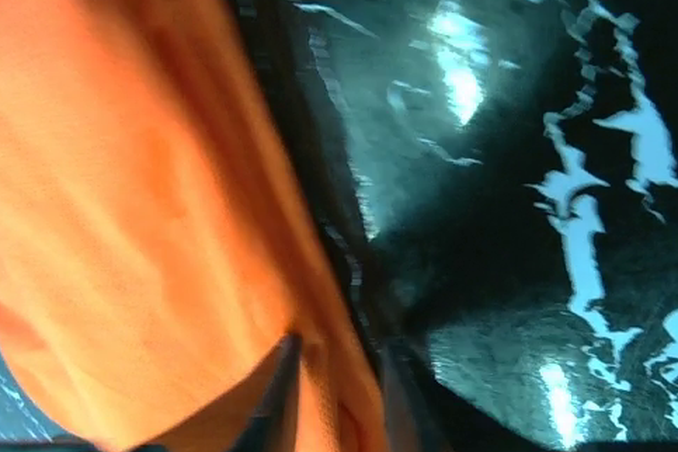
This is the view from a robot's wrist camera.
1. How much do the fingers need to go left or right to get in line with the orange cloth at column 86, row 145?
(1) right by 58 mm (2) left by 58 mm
2
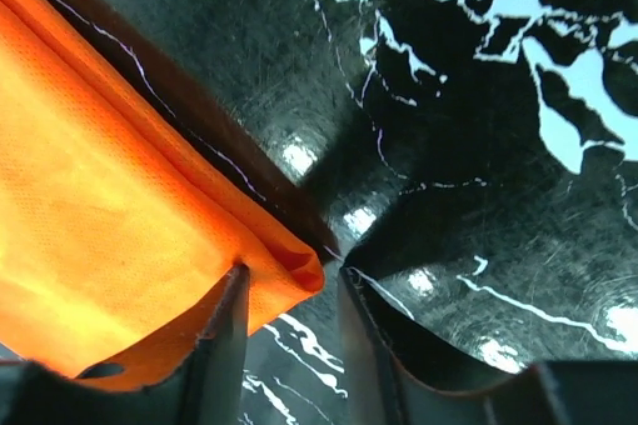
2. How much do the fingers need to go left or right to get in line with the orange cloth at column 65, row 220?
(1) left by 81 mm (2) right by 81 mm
1
